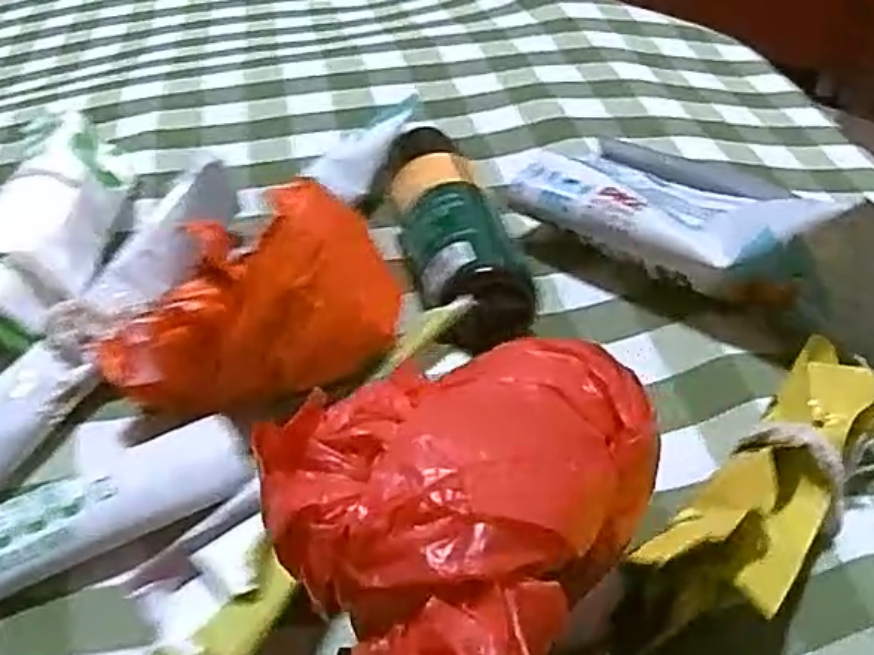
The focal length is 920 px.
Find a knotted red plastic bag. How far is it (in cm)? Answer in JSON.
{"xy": [277, 315], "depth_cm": 16.5}
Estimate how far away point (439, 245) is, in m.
0.195
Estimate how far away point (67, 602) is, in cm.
15.6
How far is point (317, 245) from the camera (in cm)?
16.7
